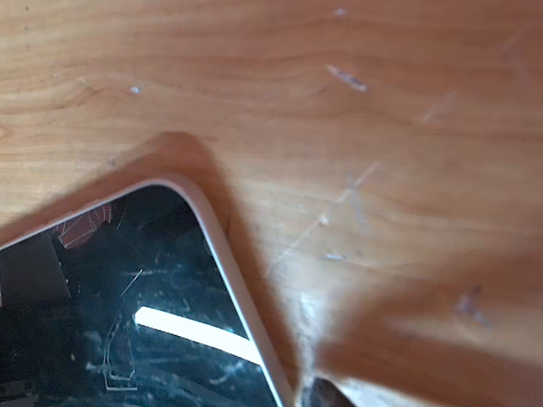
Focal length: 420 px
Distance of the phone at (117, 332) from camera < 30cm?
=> Yep
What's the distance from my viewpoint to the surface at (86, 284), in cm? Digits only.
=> 11.9
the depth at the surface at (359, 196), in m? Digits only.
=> 0.101
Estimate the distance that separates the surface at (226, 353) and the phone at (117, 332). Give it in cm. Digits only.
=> 3.4
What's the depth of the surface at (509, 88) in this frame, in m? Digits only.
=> 0.089
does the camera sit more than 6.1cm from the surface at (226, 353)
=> Yep
